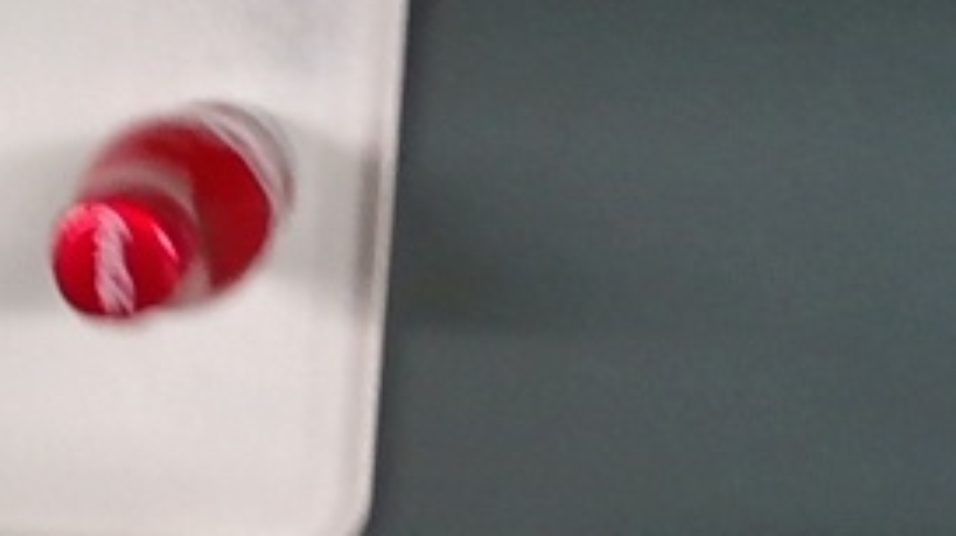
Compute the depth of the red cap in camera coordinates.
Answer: ~0.276m
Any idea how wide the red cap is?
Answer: ~0.029m
